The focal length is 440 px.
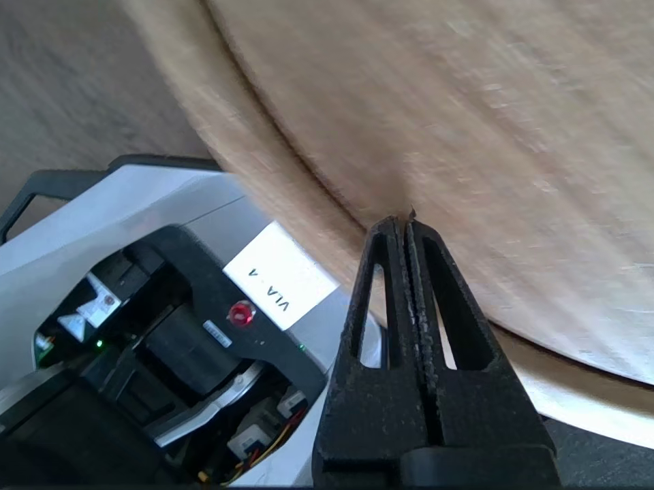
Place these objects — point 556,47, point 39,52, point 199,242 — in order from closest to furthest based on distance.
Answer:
point 556,47 → point 199,242 → point 39,52

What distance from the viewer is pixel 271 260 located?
1.671 ft

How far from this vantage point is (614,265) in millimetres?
113

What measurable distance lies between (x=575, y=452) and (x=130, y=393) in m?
0.62

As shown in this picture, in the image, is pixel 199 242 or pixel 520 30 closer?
pixel 520 30

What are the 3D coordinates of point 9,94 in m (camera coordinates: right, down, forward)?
(-0.538, -0.257, 0.791)

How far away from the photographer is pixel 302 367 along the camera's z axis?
55.3 cm

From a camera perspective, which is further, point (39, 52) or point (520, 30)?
point (39, 52)

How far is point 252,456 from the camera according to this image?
2.186ft

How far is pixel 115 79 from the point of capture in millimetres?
742

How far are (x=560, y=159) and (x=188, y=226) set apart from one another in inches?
18.40

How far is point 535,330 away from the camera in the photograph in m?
0.13

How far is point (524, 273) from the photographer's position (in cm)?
12.1

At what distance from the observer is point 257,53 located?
112 mm

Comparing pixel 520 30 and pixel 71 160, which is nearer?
pixel 520 30

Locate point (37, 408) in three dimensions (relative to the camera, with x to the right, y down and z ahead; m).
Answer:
(-0.215, 0.122, 0.345)

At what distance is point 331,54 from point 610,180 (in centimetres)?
7.6

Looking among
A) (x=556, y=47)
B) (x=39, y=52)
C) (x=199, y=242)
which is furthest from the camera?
(x=39, y=52)

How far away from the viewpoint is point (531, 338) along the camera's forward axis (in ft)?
0.42

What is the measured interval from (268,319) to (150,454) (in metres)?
0.19

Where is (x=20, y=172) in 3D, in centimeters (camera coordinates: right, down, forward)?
(-54.8, -13.1, 83.2)

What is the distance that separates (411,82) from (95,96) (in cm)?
79.5
